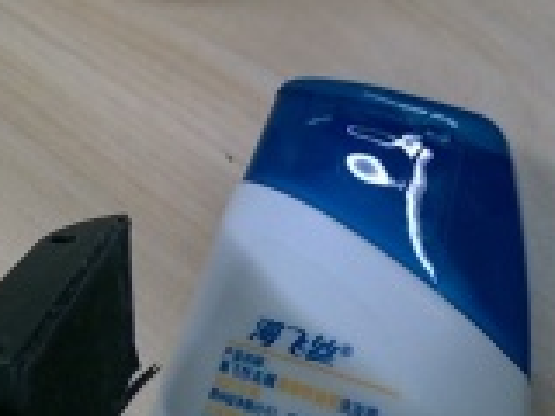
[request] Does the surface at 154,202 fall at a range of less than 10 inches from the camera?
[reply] yes
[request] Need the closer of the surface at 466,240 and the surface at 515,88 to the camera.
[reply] the surface at 466,240
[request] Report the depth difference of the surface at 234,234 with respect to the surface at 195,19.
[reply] My estimate is -2.0 inches.
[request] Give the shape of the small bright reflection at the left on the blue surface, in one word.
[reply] Oval
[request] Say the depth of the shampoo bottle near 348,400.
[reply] It's 4.1 inches away.
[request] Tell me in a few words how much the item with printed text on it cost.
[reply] Can't tell from the photo.
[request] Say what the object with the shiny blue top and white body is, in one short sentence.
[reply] It is a shampoo bottle.
